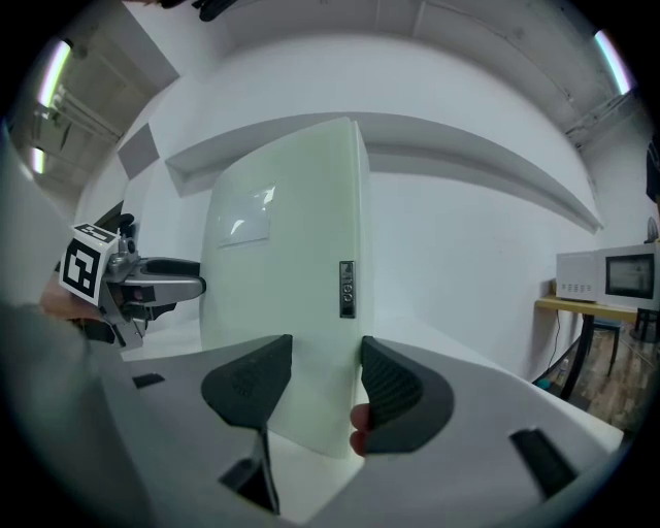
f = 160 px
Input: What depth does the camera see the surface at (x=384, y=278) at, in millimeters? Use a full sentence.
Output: From the viewpoint of this photo, the surface at (x=384, y=278) is 531 mm away.
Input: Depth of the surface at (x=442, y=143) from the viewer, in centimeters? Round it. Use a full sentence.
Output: Measured from the camera, the surface at (x=442, y=143) is 50 cm away.
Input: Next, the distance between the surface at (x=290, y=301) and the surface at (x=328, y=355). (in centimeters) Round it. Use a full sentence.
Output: distance from the surface at (x=290, y=301) to the surface at (x=328, y=355) is roughly 5 cm
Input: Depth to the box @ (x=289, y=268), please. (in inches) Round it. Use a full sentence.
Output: Along the camera's viewing axis, the box @ (x=289, y=268) is 4 in out.
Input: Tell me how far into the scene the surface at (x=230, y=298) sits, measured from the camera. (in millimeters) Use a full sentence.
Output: Relative to the camera, the surface at (x=230, y=298) sits at a depth of 124 mm.
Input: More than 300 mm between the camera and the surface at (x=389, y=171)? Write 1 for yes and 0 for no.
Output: 1
